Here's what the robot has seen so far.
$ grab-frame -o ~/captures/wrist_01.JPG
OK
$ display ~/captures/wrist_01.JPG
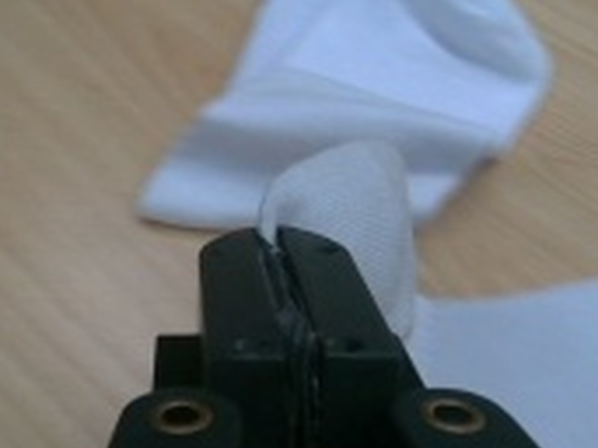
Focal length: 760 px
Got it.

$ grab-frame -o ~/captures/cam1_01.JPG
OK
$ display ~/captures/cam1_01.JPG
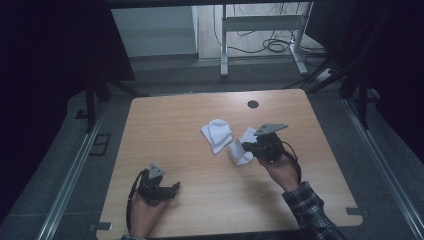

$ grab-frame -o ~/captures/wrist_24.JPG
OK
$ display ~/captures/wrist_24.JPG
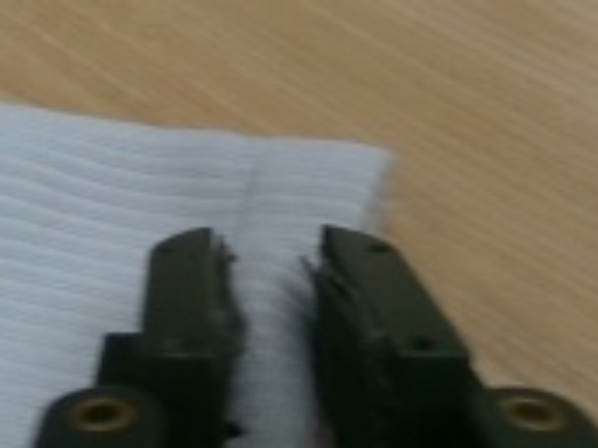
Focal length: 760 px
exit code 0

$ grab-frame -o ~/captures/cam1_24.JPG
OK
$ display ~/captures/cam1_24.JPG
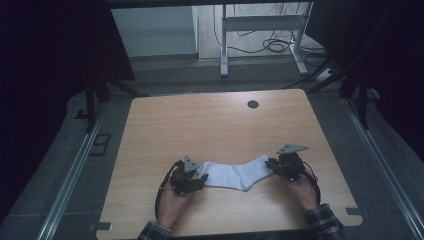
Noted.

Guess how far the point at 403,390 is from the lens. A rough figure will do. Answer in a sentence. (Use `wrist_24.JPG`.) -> The depth at the point at 403,390 is 74 millimeters.
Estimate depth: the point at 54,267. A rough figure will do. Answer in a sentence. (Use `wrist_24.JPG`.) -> The point at 54,267 sits 117 millimeters from the camera.
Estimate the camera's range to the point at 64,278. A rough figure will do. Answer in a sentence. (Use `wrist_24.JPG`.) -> Judging by eye, the point at 64,278 is 116 millimeters from the camera.
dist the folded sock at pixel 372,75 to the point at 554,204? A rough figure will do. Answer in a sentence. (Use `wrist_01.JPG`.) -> From the folded sock at pixel 372,75 to the point at 554,204 it is 77 millimeters.
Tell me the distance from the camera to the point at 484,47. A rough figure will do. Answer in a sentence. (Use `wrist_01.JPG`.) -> The distance between the lens and the point at 484,47 is 289 millimeters.
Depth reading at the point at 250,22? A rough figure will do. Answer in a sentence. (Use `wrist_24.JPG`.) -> The point at 250,22 sits 165 millimeters from the camera.
